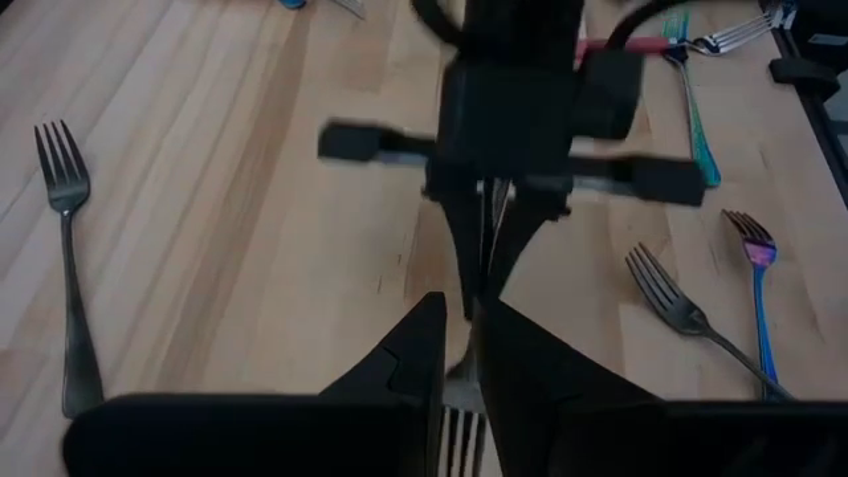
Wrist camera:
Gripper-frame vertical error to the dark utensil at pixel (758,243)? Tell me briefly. Go 4.7 cm down.
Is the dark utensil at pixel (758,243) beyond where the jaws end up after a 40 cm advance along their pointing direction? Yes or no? No.
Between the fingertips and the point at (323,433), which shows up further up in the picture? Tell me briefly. In the picture, the fingertips appear further up.
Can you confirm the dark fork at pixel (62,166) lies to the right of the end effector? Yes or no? No.
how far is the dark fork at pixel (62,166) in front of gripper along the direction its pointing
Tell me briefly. 20.5 cm from the fingertips.
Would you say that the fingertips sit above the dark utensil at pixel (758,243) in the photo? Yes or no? No.
